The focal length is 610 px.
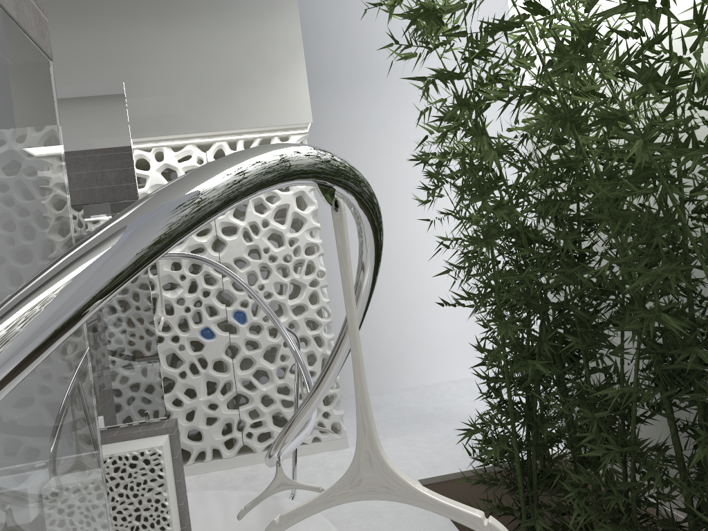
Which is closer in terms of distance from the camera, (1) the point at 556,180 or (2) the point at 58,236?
(2) the point at 58,236

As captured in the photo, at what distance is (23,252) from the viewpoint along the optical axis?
1519 millimetres

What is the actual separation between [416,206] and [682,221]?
20.5 ft

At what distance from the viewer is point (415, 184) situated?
27.9 ft

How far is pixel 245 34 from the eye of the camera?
553cm

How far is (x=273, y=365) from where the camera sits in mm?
5937

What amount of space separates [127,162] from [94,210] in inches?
13.2

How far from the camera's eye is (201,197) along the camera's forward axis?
25.6 inches

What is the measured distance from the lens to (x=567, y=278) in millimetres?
3089

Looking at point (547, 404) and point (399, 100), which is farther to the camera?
point (399, 100)

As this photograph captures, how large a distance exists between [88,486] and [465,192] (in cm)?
226

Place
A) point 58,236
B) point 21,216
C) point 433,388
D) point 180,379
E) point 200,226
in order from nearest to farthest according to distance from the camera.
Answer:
1. point 200,226
2. point 21,216
3. point 58,236
4. point 180,379
5. point 433,388

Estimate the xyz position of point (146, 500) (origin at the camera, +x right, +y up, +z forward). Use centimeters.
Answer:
(-108, -122, 319)

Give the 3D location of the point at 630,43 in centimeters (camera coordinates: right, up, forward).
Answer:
(165, 132, 365)

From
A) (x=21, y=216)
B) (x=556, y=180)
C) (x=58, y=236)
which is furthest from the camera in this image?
(x=556, y=180)

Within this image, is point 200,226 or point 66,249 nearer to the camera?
point 200,226

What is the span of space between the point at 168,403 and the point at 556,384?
3716mm

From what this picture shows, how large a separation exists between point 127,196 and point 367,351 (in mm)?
5263

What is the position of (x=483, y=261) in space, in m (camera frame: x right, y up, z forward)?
(1.06, 0.04, 5.04)

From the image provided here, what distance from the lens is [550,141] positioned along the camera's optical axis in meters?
2.75

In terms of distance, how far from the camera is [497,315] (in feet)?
10.8

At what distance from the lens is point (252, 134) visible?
5874 millimetres

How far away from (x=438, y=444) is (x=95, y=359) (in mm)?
3376
